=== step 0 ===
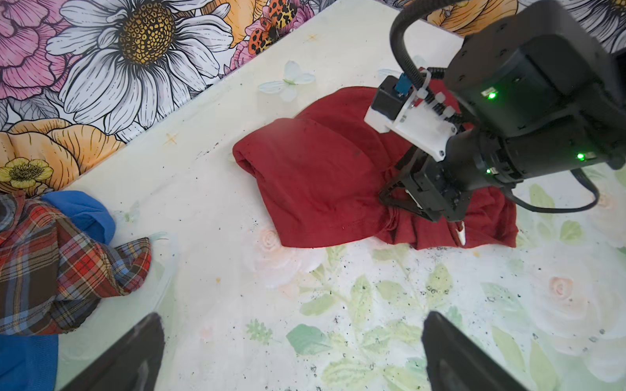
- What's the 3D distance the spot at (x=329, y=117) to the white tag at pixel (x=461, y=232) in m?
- Between the spot at (x=329, y=117) and the white tag at pixel (x=461, y=232), the distance is 0.254 metres.
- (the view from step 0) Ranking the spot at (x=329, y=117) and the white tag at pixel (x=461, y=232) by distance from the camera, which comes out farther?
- Between the spot at (x=329, y=117) and the white tag at pixel (x=461, y=232), the object deeper in the scene is the spot at (x=329, y=117).
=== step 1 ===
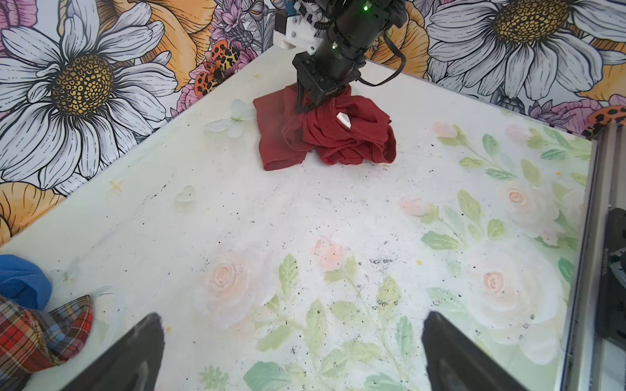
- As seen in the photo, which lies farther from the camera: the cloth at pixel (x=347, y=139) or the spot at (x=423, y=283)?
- Of the two, the cloth at pixel (x=347, y=139) and the spot at (x=423, y=283), the farther is the cloth at pixel (x=347, y=139).
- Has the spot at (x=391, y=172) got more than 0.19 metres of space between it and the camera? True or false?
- True
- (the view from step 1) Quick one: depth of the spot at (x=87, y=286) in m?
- The camera is separated from the spot at (x=87, y=286) by 0.364 metres.
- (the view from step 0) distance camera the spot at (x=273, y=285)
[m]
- The estimated depth of the spot at (x=273, y=285) from the camera is 0.359 metres.
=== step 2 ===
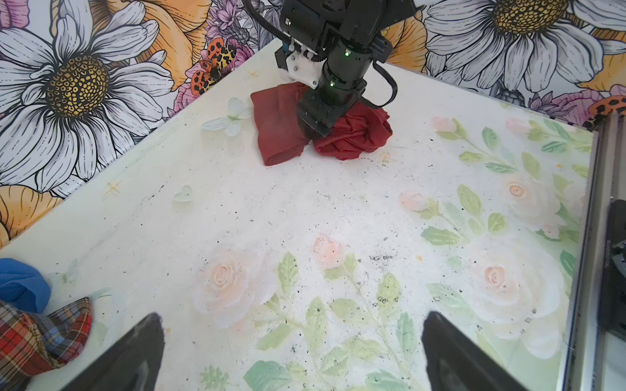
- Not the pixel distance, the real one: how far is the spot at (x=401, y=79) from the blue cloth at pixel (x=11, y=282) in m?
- The Euclidean distance from the spot at (x=401, y=79) to the blue cloth at pixel (x=11, y=282) measures 0.745 metres.
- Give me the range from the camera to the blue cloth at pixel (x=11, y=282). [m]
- The blue cloth at pixel (x=11, y=282) has a depth from the camera of 0.333 metres.
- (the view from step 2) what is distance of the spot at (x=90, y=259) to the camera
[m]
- The estimated depth of the spot at (x=90, y=259) from the camera is 0.385 metres.
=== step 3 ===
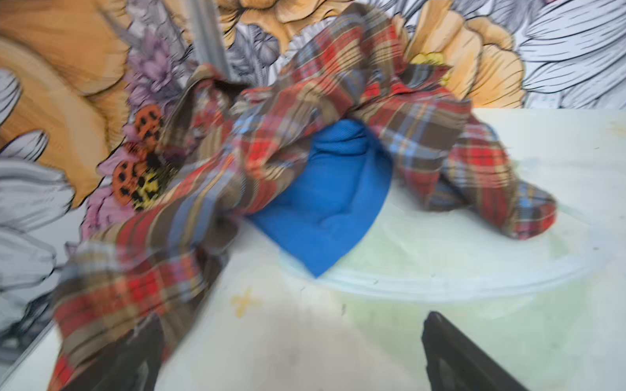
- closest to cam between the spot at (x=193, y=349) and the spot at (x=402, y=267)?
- Between the spot at (x=193, y=349) and the spot at (x=402, y=267), the lens is nearest to the spot at (x=193, y=349).
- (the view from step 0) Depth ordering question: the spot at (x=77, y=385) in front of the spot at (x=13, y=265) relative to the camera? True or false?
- True
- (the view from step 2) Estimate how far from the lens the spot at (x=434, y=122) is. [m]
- The spot at (x=434, y=122) appears at a camera distance of 0.527 metres.
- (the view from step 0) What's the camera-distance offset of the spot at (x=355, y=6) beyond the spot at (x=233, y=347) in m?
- The spot at (x=355, y=6) sits deeper in the scene than the spot at (x=233, y=347), by 0.310 metres.
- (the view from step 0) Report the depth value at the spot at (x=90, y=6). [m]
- The estimated depth of the spot at (x=90, y=6) from the camera is 0.334 metres.
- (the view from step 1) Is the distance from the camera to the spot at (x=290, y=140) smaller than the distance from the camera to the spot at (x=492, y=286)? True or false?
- False
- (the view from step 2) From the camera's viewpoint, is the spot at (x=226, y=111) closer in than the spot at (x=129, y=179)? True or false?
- False
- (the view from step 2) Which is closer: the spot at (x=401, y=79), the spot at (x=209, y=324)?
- Looking at the spot at (x=401, y=79) and the spot at (x=209, y=324), what sits nearer the lens is the spot at (x=209, y=324).
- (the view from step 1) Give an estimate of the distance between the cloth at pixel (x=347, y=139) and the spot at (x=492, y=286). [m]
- Measured in 3D, the distance from the cloth at pixel (x=347, y=139) to the spot at (x=492, y=286) is 0.277 metres.
